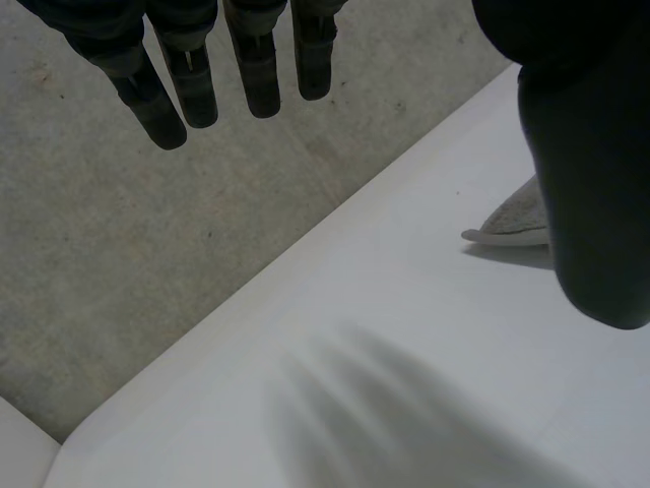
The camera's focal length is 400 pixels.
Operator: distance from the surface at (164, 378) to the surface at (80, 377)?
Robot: ~0.147 meters.
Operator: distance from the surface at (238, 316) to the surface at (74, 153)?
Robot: ~0.327 meters.
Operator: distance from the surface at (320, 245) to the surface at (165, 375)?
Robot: ~0.287 meters.
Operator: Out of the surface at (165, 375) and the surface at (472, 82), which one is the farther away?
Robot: The surface at (472, 82).
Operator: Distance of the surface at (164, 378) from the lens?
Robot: ~0.548 meters.
